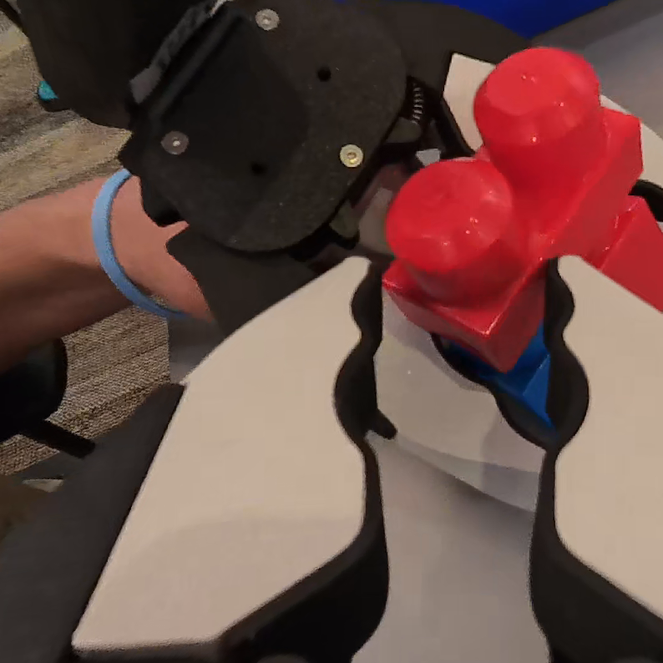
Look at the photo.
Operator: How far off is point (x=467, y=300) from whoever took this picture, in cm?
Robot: The depth is 13.4 centimetres.
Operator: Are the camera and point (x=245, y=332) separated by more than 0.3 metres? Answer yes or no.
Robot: no
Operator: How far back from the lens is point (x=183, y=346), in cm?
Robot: Roughly 33.9 centimetres.
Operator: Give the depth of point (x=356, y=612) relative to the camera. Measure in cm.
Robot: About 7.4 centimetres from the camera.
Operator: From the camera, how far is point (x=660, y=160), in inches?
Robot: It's 6.8 inches away.
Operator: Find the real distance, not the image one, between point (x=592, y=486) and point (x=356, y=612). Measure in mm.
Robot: It comes to 30 millimetres.
